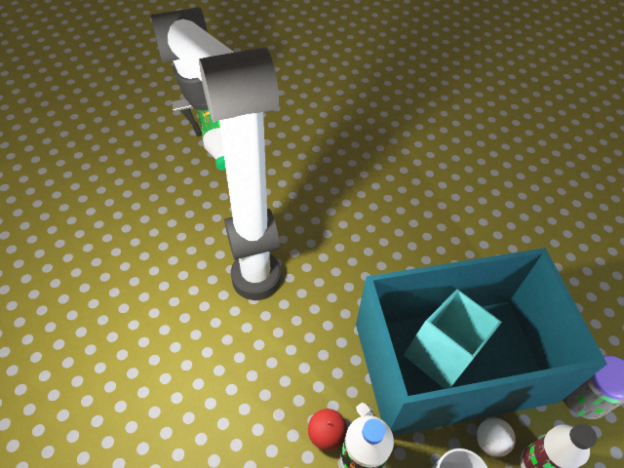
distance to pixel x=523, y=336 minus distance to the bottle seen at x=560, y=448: 23.2 cm
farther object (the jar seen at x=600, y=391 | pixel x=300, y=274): Pixel x=300, y=274
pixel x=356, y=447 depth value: 74.0 cm
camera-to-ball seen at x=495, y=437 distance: 81.8 cm
